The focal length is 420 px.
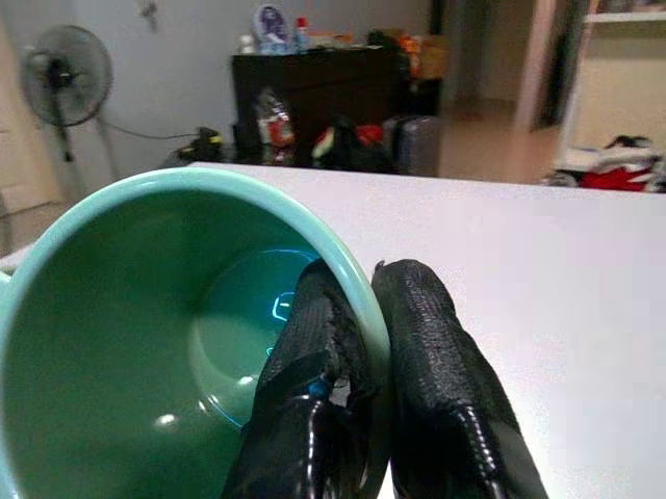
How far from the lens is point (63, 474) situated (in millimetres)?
89

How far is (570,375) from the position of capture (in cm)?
29.9

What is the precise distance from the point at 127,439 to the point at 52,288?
0.152 feet

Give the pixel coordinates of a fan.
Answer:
(65,73)

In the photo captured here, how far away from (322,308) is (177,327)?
0.270 feet

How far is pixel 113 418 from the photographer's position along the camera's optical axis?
108 millimetres

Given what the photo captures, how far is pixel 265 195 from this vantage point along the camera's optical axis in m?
0.077

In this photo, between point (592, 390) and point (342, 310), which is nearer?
point (342, 310)

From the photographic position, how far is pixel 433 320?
2.65 inches

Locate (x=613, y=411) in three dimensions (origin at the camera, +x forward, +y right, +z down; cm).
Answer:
(27.1, 18.0, 10.6)

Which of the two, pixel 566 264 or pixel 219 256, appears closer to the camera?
pixel 219 256

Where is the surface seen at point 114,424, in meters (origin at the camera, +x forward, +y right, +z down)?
(0.108, -0.056, 0.046)

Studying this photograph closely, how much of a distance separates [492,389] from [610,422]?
26.8 cm

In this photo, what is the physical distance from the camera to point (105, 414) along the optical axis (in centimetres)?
10.6

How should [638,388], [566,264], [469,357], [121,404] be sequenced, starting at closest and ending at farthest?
[469,357] → [121,404] → [638,388] → [566,264]

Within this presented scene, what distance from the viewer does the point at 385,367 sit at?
7.0 cm

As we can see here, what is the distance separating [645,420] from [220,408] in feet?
0.889

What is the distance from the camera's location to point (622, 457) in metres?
0.244
